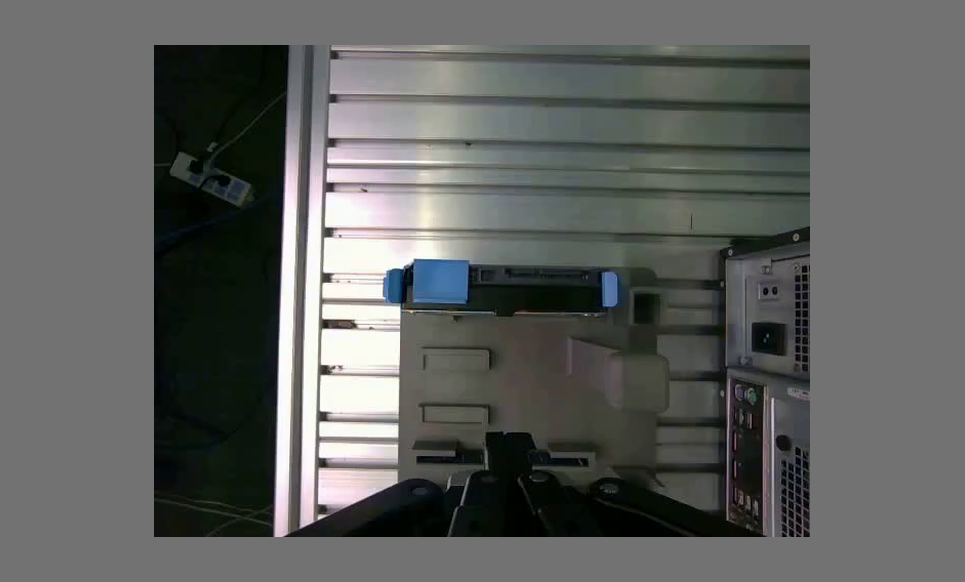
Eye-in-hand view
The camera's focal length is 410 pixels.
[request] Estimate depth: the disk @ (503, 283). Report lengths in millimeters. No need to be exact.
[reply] 197
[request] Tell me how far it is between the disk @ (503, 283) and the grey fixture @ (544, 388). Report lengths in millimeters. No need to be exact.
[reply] 172
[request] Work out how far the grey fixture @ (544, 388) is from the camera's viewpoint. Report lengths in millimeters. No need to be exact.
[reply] 342
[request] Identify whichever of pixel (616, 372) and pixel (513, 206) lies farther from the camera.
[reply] pixel (513, 206)
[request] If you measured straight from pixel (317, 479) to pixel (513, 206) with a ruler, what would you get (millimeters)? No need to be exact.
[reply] 291
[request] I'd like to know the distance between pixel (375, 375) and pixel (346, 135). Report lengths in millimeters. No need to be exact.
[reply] 213
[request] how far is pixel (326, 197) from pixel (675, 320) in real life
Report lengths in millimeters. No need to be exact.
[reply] 323
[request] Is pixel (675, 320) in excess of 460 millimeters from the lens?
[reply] no
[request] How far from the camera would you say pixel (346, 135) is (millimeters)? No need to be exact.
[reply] 358
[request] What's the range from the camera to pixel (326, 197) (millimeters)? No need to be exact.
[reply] 356
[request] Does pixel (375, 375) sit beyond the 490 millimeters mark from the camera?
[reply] no
